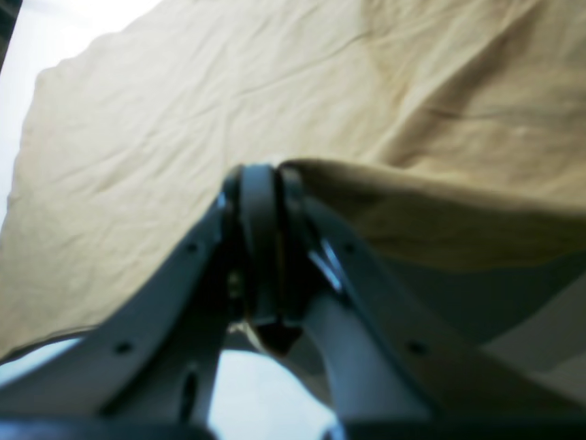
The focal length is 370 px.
Q: depth from camera for point (331, 82)
Report lengths in inches.
A: Depth: 10.2 inches.
Q: depth from camera for point (43, 69)
Report lengths in inches.
A: Depth: 20.8 inches.
Q: depth from camera for point (457, 291)
Report lengths in inches.
A: Depth: 6.9 inches.
